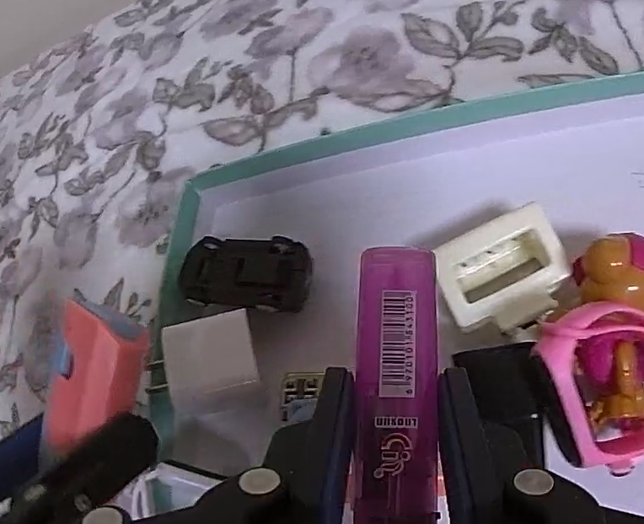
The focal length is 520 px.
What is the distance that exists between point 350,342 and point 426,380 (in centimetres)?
12.2

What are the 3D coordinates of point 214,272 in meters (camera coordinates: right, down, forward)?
(-0.054, 0.005, 0.259)

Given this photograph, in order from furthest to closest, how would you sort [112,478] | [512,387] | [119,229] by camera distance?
[119,229], [512,387], [112,478]

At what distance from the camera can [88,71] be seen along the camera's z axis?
483 mm

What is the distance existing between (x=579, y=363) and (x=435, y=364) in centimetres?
7.4

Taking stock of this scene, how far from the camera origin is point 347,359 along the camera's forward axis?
0.234 metres

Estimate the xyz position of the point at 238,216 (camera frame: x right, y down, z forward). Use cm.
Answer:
(-4.9, -2.6, 29.9)

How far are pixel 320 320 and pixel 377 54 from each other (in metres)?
0.176

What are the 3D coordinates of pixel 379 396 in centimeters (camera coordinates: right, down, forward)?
(1.3, 3.0, 11.5)

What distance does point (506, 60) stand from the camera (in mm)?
272

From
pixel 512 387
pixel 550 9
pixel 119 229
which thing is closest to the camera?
pixel 512 387

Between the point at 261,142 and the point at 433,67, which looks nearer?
the point at 433,67

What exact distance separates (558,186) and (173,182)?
24.3 centimetres

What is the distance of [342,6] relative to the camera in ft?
1.146

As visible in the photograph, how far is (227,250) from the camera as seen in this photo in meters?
0.259

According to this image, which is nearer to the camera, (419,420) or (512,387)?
(419,420)

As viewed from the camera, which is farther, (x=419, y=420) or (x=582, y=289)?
(x=582, y=289)

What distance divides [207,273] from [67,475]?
0.484 ft

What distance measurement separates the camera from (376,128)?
25.0cm

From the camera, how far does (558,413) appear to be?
0.145 meters

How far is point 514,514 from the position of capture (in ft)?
0.232

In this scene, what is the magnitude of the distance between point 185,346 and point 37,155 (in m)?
0.346

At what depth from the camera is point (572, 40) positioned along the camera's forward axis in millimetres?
258
